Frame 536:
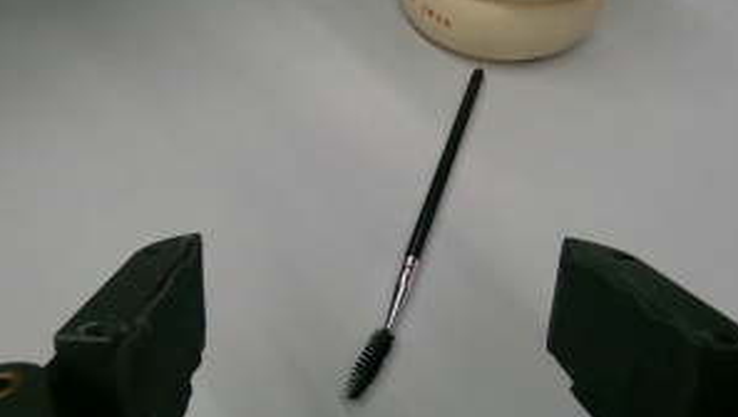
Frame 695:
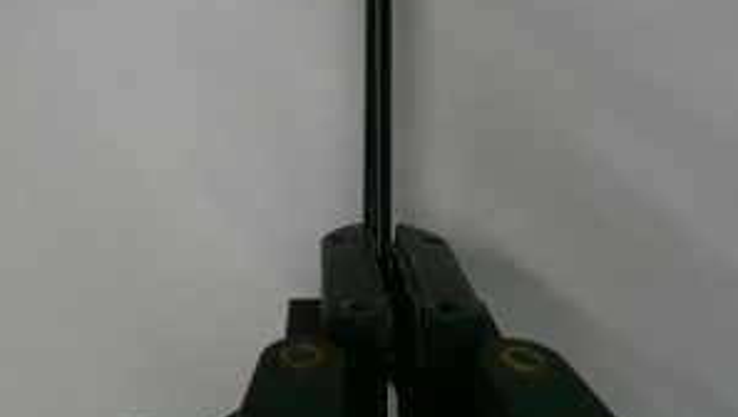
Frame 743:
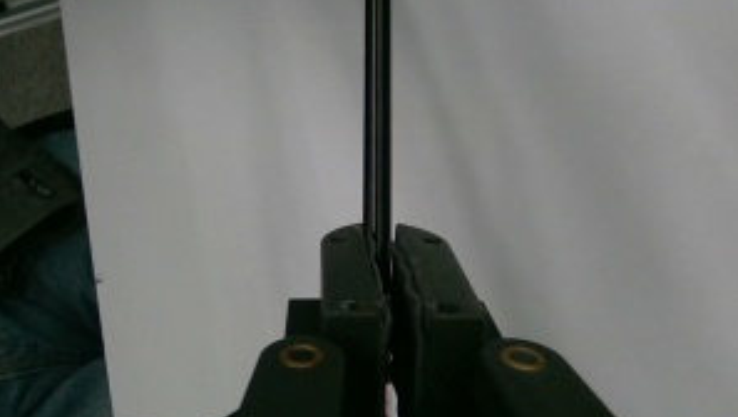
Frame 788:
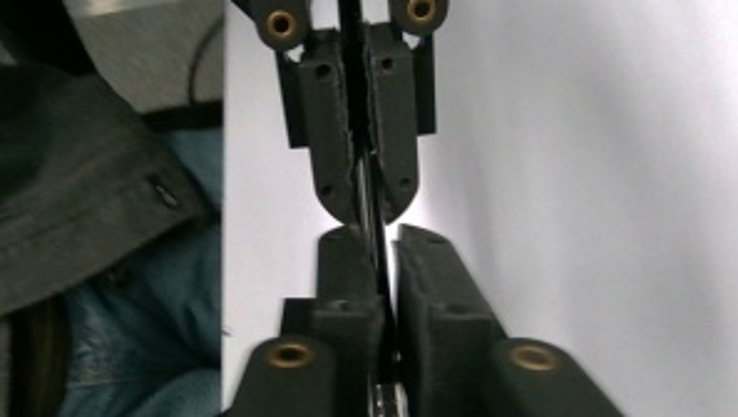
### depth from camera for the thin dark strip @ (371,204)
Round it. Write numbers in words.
ten centimetres

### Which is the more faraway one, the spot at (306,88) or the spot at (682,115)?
the spot at (682,115)

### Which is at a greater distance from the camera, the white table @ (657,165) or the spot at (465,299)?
the white table @ (657,165)

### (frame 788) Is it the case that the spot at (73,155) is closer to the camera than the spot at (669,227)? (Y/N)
N

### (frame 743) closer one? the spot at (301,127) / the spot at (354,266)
the spot at (354,266)

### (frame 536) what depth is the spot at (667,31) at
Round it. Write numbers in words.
twenty-nine centimetres

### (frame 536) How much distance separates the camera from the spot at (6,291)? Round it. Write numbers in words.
eighteen centimetres

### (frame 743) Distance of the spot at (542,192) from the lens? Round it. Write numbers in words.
twenty-one centimetres

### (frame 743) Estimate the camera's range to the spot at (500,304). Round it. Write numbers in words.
nineteen centimetres

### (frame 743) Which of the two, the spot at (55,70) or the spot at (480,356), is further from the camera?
the spot at (55,70)

